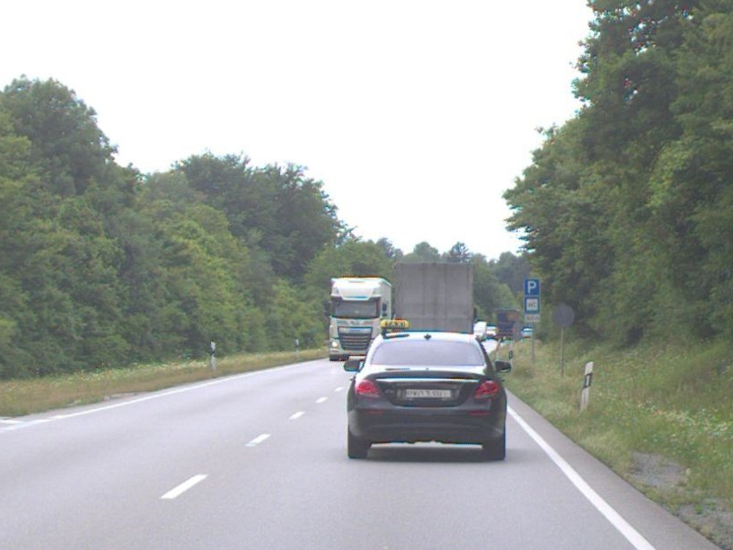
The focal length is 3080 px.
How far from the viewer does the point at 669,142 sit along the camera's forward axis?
70158 millimetres

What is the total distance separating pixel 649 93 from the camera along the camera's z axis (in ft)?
224

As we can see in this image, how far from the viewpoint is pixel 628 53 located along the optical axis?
6411 cm

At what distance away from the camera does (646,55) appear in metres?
64.3

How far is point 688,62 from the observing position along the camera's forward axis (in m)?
64.2
